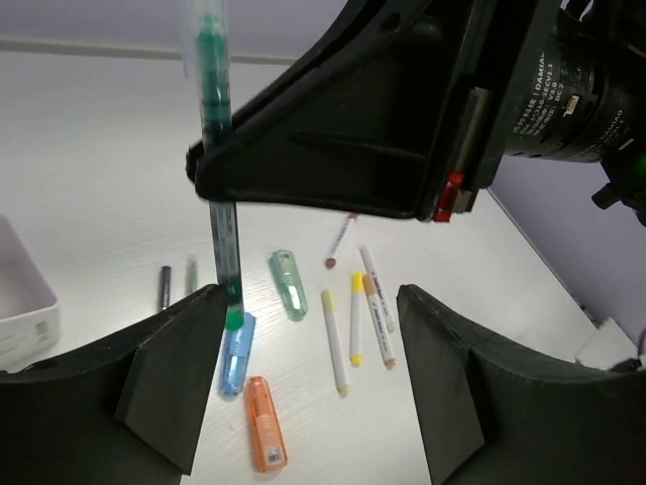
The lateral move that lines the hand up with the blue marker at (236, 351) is eight centimetres left.
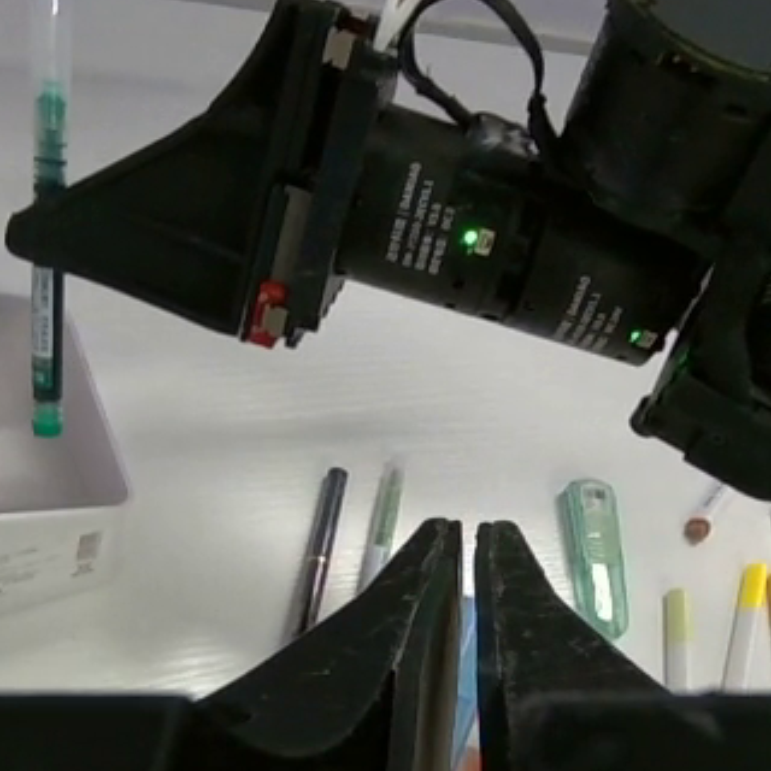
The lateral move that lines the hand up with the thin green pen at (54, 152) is thirteen centimetres left.
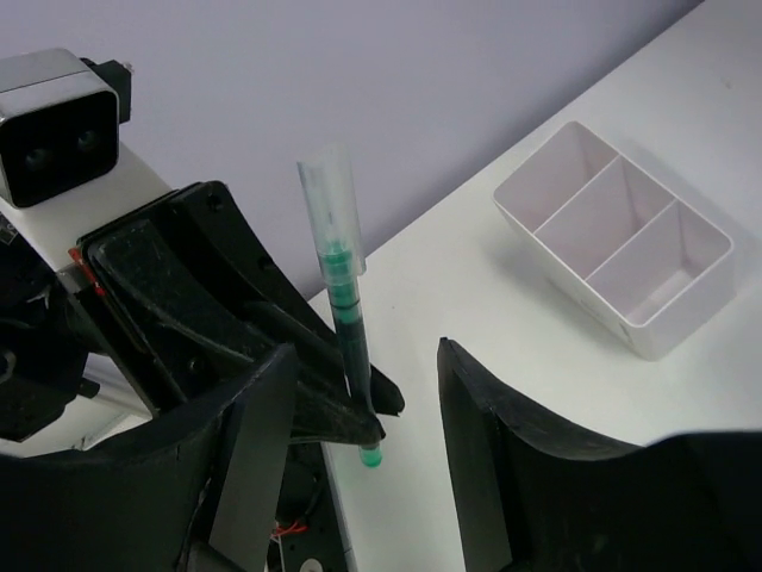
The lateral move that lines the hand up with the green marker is one centimetre left.
